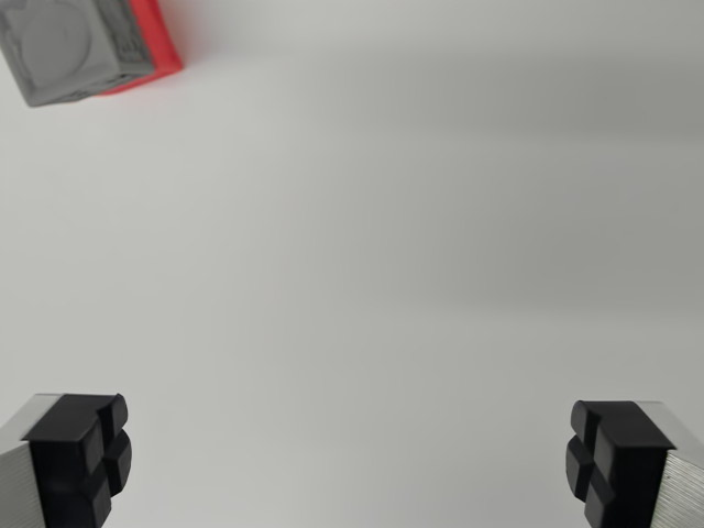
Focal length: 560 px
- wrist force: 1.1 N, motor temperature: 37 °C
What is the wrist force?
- The wrist force is 1.1 N.
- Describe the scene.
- A plain, light grey surface fills most of the view, with soft shadows across its right side. A grey and red block is partly visible in the top left corner. Two black gripper fingers with silvery mounts reach in from the bottom left and right corners, with nothing between them.
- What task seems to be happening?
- Possibly reaching for a block
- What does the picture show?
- An open gripper with black fingertips is over a pale surface, with a grey and red block at the upper left.
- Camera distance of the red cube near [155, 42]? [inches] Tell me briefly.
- The red cube near [155, 42] is at a depth of 13.6 in.
